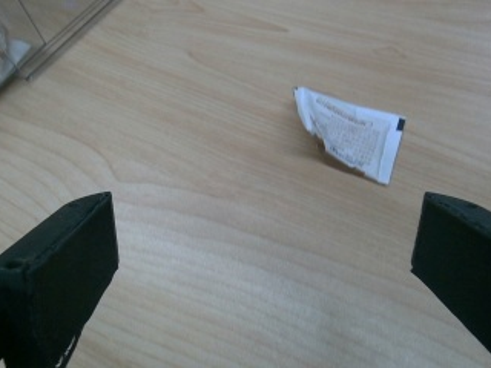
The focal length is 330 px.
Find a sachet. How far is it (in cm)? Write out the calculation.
Pixel: (352, 134)
Opposite edges: (302, 124), (397, 151)
Apparent size = √((397 − 302)² + (151 − 124)²) = 99 px
Actual size ≈ 5.6 cm
Distance from the camera = focal length × actual size / apparent size = 330 × 5.6 / 99 = 18.7 cm
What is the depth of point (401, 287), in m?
0.150
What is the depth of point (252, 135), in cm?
19.8
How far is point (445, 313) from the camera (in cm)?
14.3
